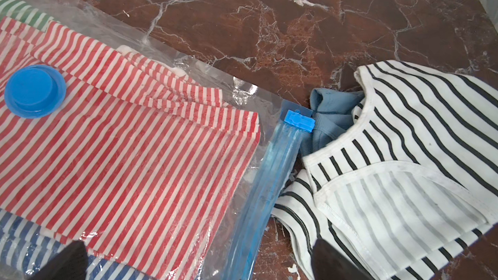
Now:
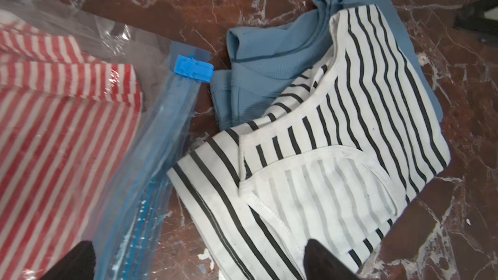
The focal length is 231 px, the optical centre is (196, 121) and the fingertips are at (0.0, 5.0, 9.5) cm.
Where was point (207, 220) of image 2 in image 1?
[299, 228]
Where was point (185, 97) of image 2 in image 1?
[293, 140]
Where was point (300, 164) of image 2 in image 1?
[359, 178]
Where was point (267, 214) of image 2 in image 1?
[337, 221]
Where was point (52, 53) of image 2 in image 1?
[205, 98]
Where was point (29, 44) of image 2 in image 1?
[193, 90]
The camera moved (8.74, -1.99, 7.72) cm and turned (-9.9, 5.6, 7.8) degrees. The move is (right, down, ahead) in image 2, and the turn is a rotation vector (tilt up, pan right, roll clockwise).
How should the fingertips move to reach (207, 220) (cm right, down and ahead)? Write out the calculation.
Match in image 1: (299, 228)
Lens distortion: small
Without the rotation = (299, 228) rotated by (9.9, -5.6, -7.8) degrees = (278, 168)
Parallax in x = 278 − 207 = 71 px
Pixels from centre = 278 − 196 = 82 px
Depth = (focal length × move right − pixels from centre × move ahead) / parallax = (231 × 8.74 − 82 × 7.72) / 71 = (2018.94 − 633.04) / 71 = 1385.9 / 71 = 19.5 cm
Right of the camera ≈ 0.9 cm
Down from the camera ≈ 7.8 cm
Offset = (right, down, depth) − fingertips = (0.9, 7.8, 19.5) − (0.0, 5.0, 9.5) = (0.9, 2.8, 10.0) cm
Would the fingertips close on that exact spot? no
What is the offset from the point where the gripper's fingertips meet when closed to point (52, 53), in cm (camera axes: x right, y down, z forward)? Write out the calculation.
Match in image 1: (205, 98)
Lens distortion: small
Without the rotation = (205, 98) rotated by (9.9, -5.6, -7.8) degrees = (176, 57)
Parallax in x = 176 − 52 = 124 px
Pixels from centre = 176 − 196 = -20 px
Depth = (focal length × move right − pixels from centre × move ahead) / parallax = (231 × 8.74 − (-20) × 7.72) / 124 = (2018.94 − (-154.4)) / 124 = 2173.34 / 124 = 17.5 cm
Right of the camera ≈ -11.0 cm
Down from the camera ≈ -4.9 cm
Offset = (right, down, depth) − fingertips = (-11.0, -4.9, 17.5) − (0.0, 5.0, 9.5) = (-11.0, -9.9, 8.0) cm
Would the fingertips close on that exact spot? no
